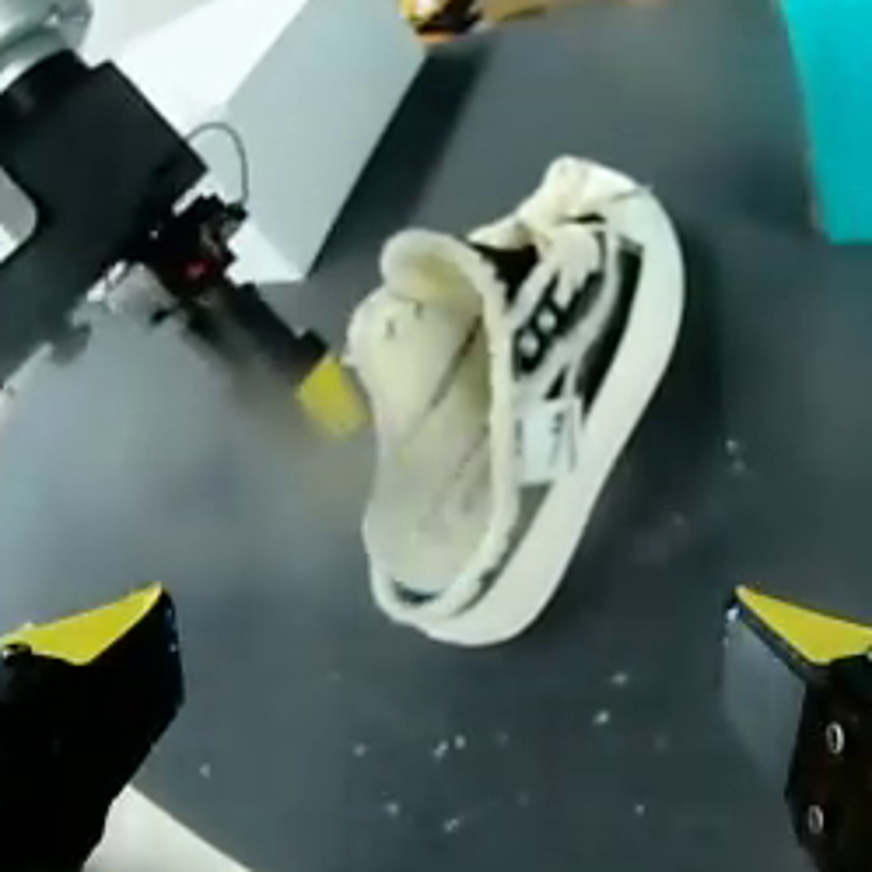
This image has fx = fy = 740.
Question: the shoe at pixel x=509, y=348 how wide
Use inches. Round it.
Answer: Around 5in across.

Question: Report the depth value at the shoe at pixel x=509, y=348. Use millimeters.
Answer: 289mm, roughly.

